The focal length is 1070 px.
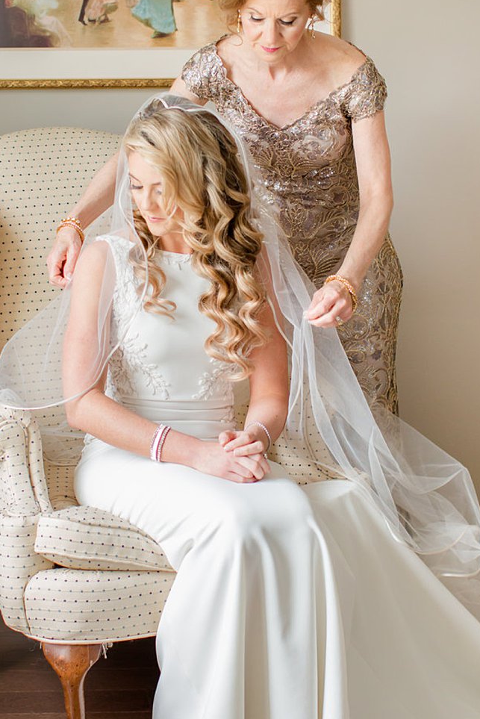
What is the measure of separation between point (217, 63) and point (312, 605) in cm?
140

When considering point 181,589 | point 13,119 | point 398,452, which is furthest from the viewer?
point 13,119

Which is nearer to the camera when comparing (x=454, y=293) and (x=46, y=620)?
(x=46, y=620)

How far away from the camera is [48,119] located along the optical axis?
3.36 meters

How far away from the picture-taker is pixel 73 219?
261 centimetres

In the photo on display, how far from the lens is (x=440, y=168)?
3.49m

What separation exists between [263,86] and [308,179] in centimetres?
26

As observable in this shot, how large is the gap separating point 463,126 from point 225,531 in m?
1.89

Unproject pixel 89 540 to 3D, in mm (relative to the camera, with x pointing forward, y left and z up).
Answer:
(2198, 309, -371)

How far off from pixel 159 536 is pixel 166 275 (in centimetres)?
60

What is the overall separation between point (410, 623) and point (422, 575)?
4.3 inches

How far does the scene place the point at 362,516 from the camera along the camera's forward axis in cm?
238

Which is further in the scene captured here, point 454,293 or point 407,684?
point 454,293

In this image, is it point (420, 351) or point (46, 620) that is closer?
point (46, 620)

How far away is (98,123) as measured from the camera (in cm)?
338

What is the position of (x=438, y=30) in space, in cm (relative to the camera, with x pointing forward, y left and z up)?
(341, -64, 106)

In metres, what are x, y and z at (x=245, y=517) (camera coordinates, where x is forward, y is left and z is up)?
(2.15, -0.01, -0.31)

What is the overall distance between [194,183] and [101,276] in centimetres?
31

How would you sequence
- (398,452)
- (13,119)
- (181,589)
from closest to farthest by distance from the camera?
(181,589) → (398,452) → (13,119)

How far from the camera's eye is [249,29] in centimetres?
252

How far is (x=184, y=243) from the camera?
2.47 metres

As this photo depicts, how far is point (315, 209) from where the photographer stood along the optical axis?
2.78 meters

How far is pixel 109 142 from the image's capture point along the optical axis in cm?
312
